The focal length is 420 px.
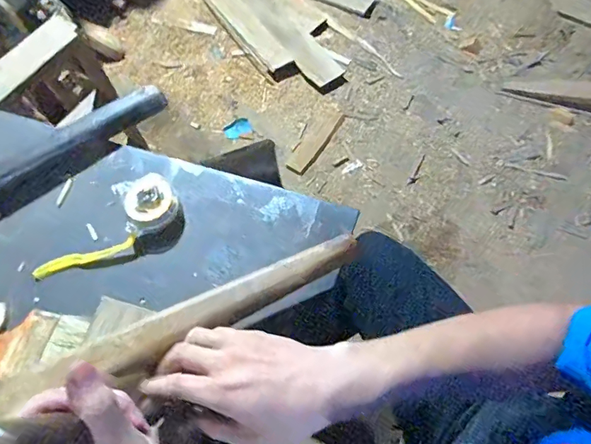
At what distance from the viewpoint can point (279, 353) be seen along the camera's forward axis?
0.34 metres

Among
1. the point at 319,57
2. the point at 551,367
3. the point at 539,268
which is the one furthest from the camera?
the point at 319,57

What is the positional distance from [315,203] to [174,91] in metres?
1.38

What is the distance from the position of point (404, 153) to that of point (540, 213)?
17.59 inches

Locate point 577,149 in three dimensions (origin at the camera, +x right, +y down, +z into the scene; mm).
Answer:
(907, -233, 1359)

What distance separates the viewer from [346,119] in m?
1.51

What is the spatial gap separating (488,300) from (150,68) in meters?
1.48

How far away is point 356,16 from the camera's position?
68.02 inches

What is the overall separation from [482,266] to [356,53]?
3.126 ft

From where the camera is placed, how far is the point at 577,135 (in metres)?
1.38

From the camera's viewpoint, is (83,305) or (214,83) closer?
(83,305)

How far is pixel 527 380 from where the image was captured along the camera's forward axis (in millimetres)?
356

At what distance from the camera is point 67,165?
537 mm

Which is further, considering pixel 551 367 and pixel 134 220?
pixel 134 220

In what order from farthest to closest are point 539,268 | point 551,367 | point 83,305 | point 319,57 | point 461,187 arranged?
1. point 319,57
2. point 461,187
3. point 539,268
4. point 83,305
5. point 551,367

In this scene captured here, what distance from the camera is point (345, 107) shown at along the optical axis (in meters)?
1.53

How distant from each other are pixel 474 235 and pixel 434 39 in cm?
86.2

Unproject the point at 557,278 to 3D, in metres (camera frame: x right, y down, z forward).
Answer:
(0.718, 0.156, 1.157)

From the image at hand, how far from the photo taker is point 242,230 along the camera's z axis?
49.4 cm

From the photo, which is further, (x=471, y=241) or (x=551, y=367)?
(x=471, y=241)

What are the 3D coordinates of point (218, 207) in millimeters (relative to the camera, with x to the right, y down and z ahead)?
(-94, -18, 511)

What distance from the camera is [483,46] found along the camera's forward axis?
158.6 cm

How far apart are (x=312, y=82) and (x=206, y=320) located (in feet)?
4.43
